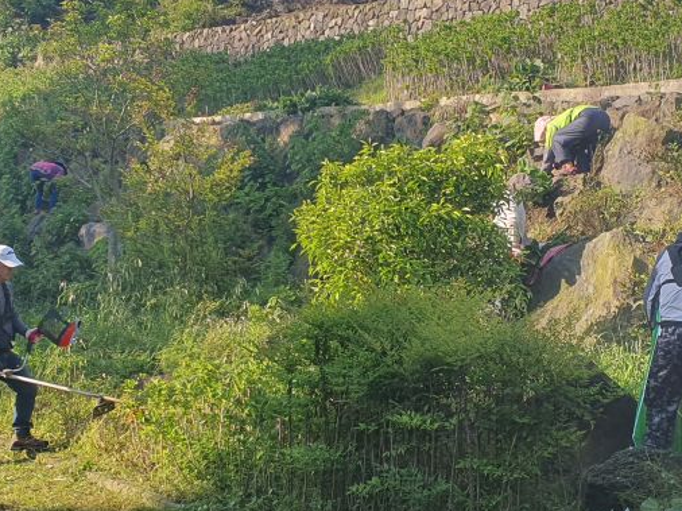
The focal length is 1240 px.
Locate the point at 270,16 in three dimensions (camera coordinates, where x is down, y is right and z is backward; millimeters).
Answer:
(-6185, -1832, -32630)

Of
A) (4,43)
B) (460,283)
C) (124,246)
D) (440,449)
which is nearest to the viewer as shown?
(440,449)

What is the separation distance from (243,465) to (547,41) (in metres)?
10.3

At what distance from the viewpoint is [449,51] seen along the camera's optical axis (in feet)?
56.2

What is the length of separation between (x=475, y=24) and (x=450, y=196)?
28.2 ft

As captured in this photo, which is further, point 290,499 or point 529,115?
point 529,115

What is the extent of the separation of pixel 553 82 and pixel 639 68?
1.15 metres

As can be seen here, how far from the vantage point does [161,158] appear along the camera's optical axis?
15047 millimetres

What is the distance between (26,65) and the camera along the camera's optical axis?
3188cm

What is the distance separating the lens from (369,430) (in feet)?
21.6

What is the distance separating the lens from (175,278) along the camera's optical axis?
46.1 ft

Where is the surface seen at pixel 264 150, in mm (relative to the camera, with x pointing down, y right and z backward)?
(-1419, -1029, -16927)

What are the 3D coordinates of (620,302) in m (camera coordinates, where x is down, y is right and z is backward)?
(0.38, 2.25, -9.94)

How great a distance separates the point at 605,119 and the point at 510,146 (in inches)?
40.9

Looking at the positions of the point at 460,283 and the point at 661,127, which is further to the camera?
the point at 661,127

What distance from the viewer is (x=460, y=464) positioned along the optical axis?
5893 mm

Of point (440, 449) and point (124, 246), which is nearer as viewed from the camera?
point (440, 449)

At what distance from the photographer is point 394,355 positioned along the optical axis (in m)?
6.32

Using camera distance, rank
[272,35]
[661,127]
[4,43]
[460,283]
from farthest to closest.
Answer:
[4,43] → [272,35] → [661,127] → [460,283]

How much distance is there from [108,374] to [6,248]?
1.41 meters

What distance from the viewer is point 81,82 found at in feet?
54.8

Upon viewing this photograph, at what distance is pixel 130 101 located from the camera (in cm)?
1627

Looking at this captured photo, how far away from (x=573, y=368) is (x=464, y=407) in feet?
1.87
